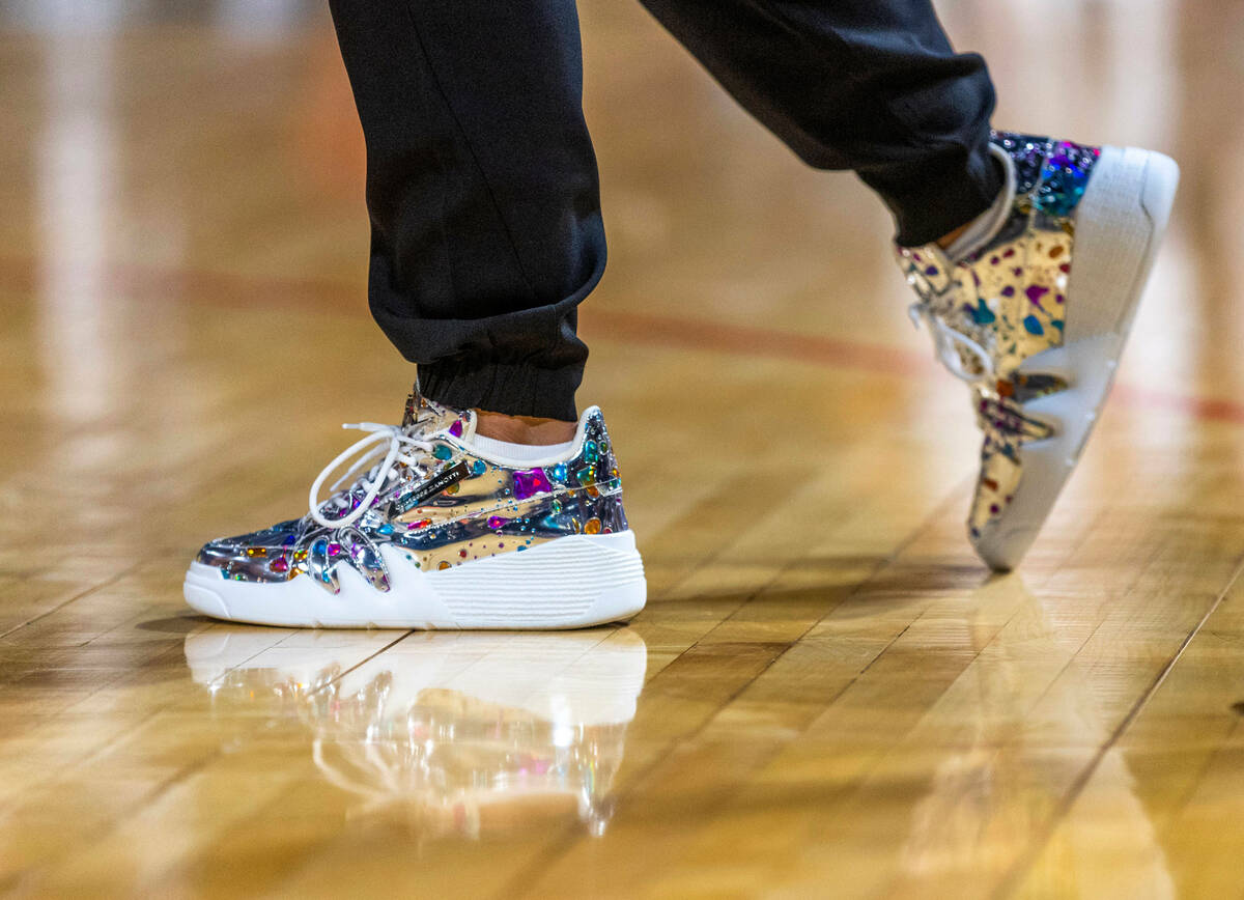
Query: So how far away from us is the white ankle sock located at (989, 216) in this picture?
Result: 5.3 feet
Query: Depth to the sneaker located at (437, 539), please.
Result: 5.0 feet
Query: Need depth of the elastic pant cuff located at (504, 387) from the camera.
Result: 4.9 feet
